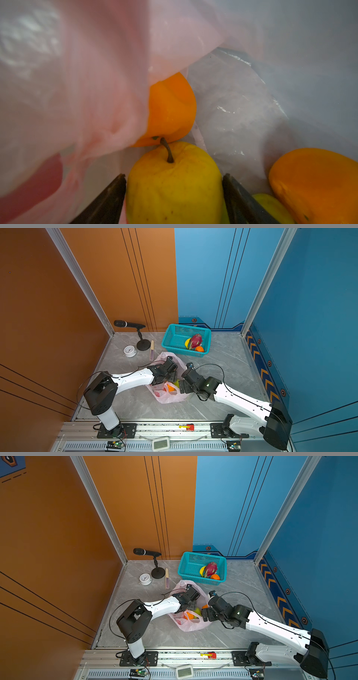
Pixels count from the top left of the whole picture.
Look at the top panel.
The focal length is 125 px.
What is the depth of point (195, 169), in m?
0.083
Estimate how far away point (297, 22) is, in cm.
16.4
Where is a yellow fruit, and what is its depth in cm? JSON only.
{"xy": [174, 197], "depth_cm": 7.2}
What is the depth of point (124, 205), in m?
0.087
